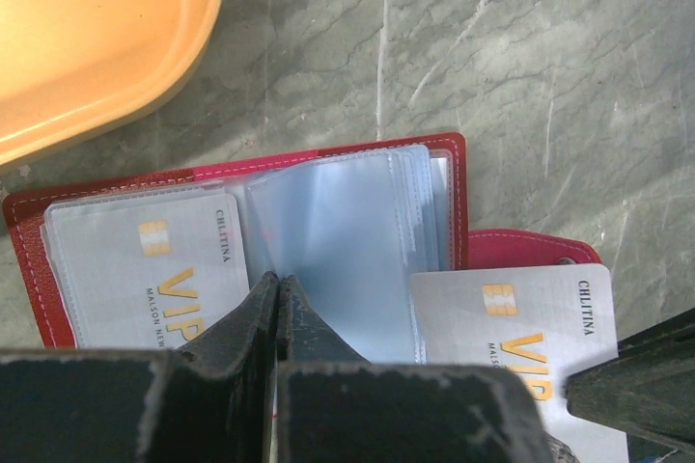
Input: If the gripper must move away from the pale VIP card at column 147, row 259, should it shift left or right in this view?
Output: right
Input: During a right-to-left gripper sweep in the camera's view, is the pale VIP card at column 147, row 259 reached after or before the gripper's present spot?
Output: after
